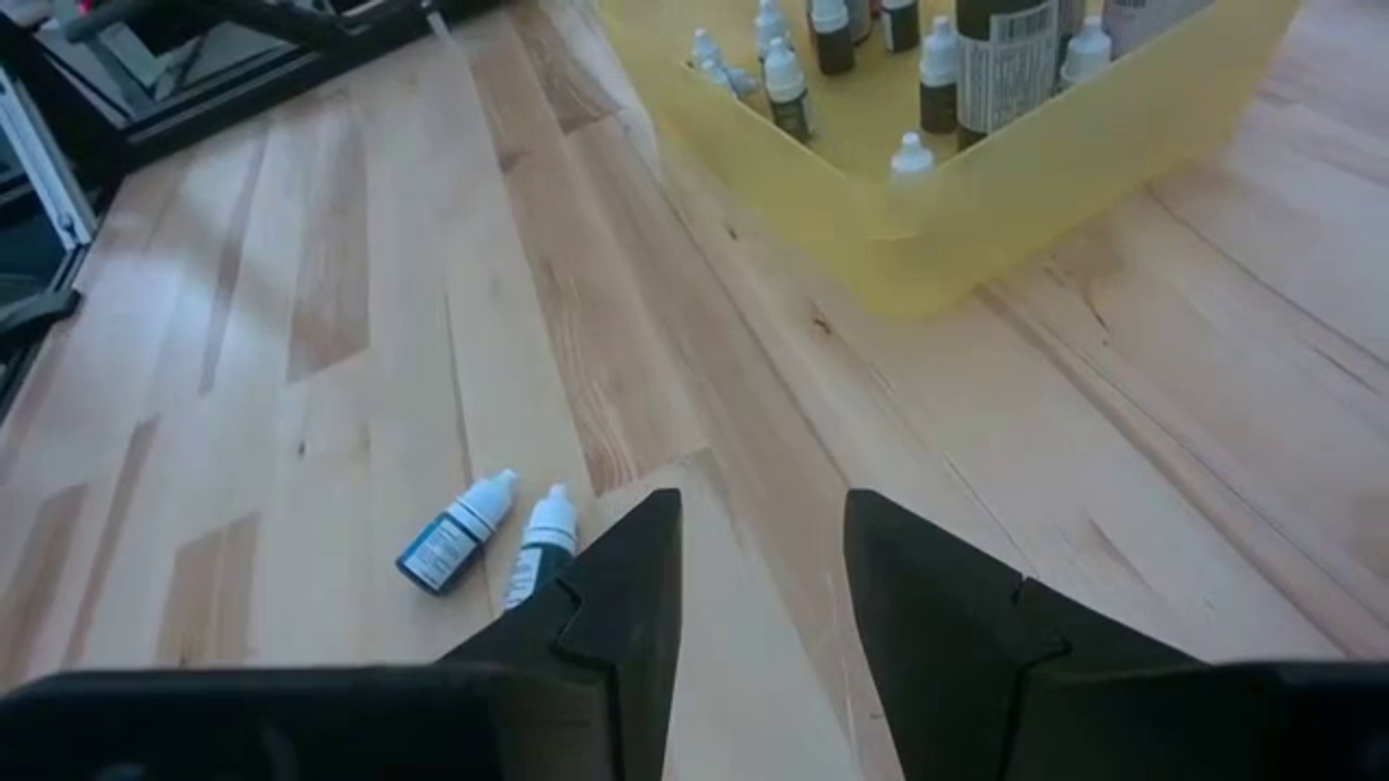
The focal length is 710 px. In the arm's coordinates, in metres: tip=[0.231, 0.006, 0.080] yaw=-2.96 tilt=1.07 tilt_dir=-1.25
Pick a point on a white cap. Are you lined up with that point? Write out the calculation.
White cap: pixel (1092, 44)
Spot straight below the gripper: (837, 703)
Error right in the picture ≈ 0.126 m
Error up in the picture ≈ 0.209 m
Picture right, in the arm's axes = (cos(yaw), sin(yaw)) = (cos(-2.96), sin(-2.96)) = (-0.984, -0.181)
Picture up, in the arm's axes = (-sin(yaw), cos(yaw)) = (0.181, -0.984)
Move = error right × picture right + error up × picture up = 0.126 × (-0.984, -0.181) + 0.209 × (0.181, -0.984) = (-0.086, -0.228) m
New position = tip + move = (0.231, 0.006) + (-0.086, -0.228) = (0.145, -0.222) m
Distance to move = √((-0.086)² + (-0.228)²) = 0.244 m
Lined up (within 0.02 m)? 0.244 ≥ 0.02, so no
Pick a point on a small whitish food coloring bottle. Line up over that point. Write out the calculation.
Small whitish food coloring bottle: pixel (788, 96)
Spot straight below the gripper: (837, 703)
Error right in the picture ≈ 0.014 m (measured parallel to the ground, though from here the point appears left of the landing spot)
Error up in the picture ≈ 0.258 m
Picture right, in the arm's axes = (cos(yaw), sin(yaw)) = (cos(-2.96), sin(-2.96)) = (-0.984, -0.181)
Picture up, in the arm's axes = (-sin(yaw), cos(yaw)) = (0.181, -0.984)
Move = error right × picture right + error up × picture up = 0.014 × (-0.984, -0.181) + 0.258 × (0.181, -0.984) = (0.033, -0.256) m
New position = tip + move = (0.231, 0.006) + (0.033, -0.256) = (0.264, -0.250) m
Distance to move = √(0.033² + (-0.256)²) = 0.258 m
Lined up already (within 0.02 m)? 0.258 ≥ 0.02, so no
